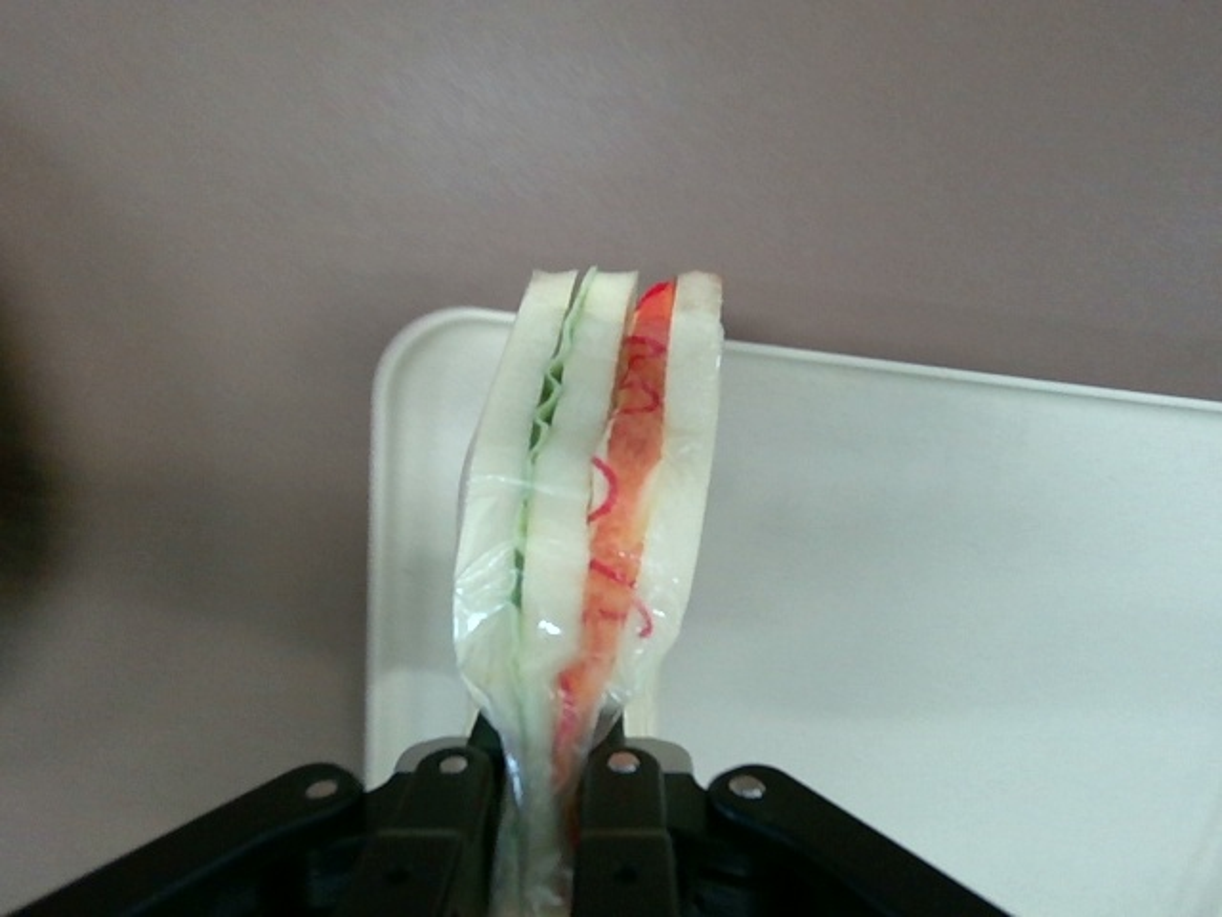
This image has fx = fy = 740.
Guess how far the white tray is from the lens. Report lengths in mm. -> Close to 295 mm.
